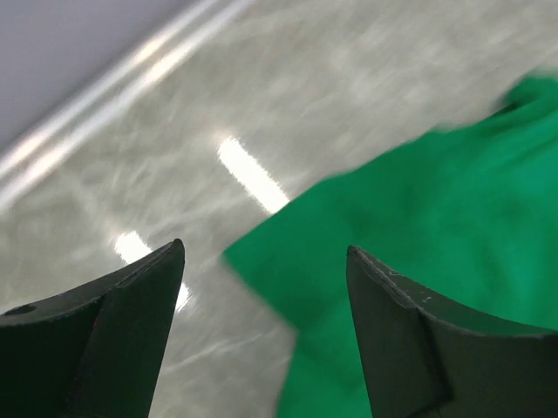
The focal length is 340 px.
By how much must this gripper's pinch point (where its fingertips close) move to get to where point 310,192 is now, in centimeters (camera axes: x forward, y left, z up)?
(12.0, -3.2, 3.3)

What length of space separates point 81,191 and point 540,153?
367 mm

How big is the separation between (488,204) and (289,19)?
22.1 cm

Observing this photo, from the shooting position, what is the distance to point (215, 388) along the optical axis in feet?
0.85

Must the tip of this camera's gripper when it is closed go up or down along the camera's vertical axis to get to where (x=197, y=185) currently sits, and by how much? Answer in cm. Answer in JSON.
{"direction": "up", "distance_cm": 3.8}

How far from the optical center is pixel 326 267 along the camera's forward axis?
26.7 cm

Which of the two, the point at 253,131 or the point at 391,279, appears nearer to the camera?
the point at 391,279

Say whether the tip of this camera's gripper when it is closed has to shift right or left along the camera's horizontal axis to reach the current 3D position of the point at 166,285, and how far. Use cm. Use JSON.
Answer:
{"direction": "left", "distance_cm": 3.6}

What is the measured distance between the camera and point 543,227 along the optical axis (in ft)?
0.91

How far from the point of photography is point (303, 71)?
0.27m

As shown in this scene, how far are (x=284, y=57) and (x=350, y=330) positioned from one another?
0.728ft

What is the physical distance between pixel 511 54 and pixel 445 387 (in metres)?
0.33

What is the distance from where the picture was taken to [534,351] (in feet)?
0.14

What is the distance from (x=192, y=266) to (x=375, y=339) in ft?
0.59

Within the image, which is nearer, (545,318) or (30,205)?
(30,205)

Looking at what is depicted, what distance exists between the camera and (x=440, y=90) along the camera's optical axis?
0.28 metres

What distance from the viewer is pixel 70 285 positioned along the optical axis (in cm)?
24.9

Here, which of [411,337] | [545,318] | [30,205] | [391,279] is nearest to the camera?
[411,337]

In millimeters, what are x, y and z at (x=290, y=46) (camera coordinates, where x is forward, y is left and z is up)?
(270, -10, 131)

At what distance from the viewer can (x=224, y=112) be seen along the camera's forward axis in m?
0.26

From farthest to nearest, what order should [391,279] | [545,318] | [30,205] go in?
1. [545,318]
2. [30,205]
3. [391,279]

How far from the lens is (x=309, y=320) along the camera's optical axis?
26.6 centimetres

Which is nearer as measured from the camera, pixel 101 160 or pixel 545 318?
pixel 101 160

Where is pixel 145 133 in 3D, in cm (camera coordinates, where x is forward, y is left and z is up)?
(25.7, 10.0, 5.9)

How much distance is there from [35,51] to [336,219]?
0.24 metres

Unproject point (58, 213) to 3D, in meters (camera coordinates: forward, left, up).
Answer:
(0.249, 0.161, -0.002)

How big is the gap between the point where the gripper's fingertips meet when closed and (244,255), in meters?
0.12
